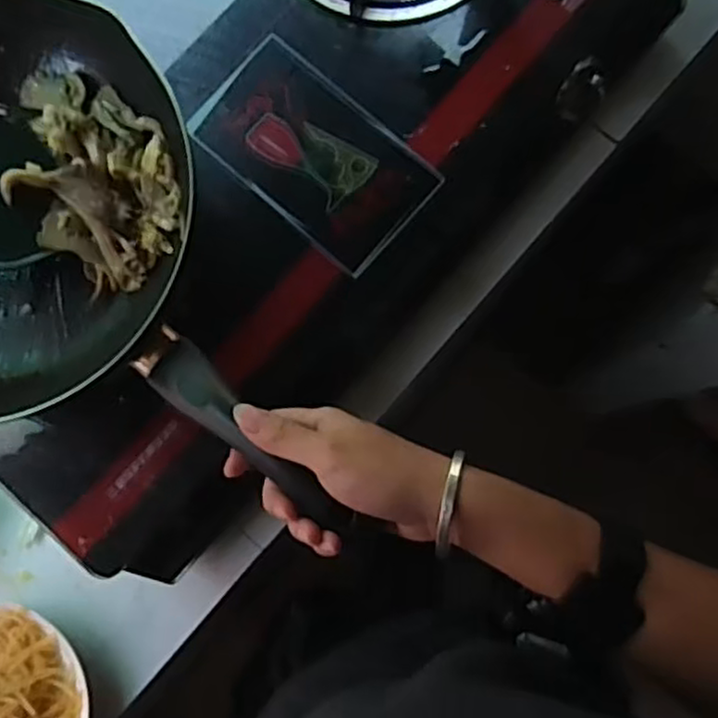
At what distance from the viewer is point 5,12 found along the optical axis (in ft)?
1.60

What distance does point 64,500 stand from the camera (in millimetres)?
526

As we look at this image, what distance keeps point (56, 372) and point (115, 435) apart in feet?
0.24

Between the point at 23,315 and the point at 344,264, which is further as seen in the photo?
the point at 344,264

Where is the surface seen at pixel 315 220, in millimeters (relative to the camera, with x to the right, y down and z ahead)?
(-36, -107, 558)

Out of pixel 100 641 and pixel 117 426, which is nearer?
pixel 117 426

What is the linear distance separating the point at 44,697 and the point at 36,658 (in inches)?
1.27

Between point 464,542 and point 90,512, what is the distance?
0.30 meters

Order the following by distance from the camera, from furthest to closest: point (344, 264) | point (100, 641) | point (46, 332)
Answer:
point (100, 641) → point (344, 264) → point (46, 332)

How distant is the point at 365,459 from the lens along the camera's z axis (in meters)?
0.37

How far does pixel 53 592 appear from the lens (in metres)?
0.62

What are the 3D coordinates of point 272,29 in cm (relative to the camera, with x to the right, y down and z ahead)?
(-7.1, -26.4, 57.9)

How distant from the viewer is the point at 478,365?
1725 millimetres

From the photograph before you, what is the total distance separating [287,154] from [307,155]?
1.6 cm

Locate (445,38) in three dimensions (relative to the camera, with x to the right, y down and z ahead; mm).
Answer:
(67, -254, 578)

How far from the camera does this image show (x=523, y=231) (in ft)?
2.15

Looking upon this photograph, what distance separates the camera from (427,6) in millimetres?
579

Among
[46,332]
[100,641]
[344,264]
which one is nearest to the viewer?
[46,332]

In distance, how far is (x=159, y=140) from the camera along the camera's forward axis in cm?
48.4

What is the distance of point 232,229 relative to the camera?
1.804 feet

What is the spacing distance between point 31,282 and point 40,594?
0.970 ft

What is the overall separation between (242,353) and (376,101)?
226 millimetres
